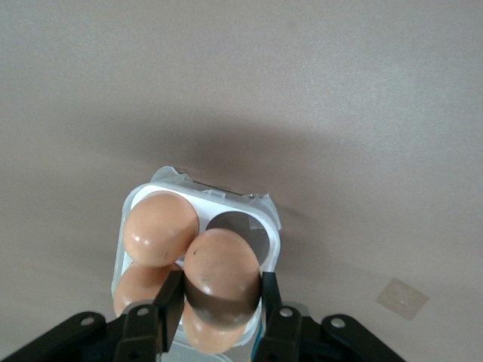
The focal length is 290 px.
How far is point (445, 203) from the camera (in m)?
0.188
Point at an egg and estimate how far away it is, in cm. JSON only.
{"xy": [161, 225], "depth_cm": 16.0}
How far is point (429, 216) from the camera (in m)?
0.191
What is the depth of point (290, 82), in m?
0.186
